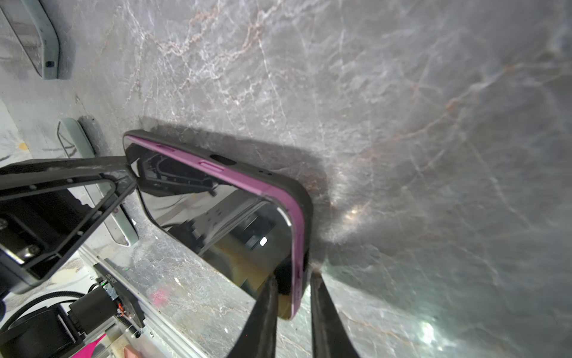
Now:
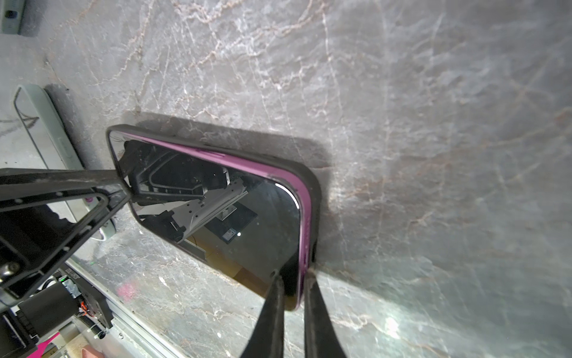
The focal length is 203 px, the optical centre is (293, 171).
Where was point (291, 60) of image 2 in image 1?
[243, 79]
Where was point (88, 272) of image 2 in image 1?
[123, 276]
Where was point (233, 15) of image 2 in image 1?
[197, 47]
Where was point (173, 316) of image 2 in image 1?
[189, 314]
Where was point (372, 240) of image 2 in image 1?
[328, 232]
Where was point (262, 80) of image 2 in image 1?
[225, 98]
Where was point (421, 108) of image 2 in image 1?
[343, 110]
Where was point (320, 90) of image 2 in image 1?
[267, 102]
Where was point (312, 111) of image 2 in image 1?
[264, 120]
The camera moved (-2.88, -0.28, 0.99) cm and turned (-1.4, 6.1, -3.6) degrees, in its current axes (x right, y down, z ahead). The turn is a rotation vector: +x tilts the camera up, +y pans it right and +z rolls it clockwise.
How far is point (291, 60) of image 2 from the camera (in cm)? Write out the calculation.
In image 1: (243, 79)
Lens distortion: small, but non-square pixels can throw off triangulation
Estimated depth ≈ 7.7 cm
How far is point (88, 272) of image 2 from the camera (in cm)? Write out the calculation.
In image 1: (123, 276)
Lens distortion: small, but non-square pixels can throw off triangulation
Estimated depth ≈ 34.5 cm
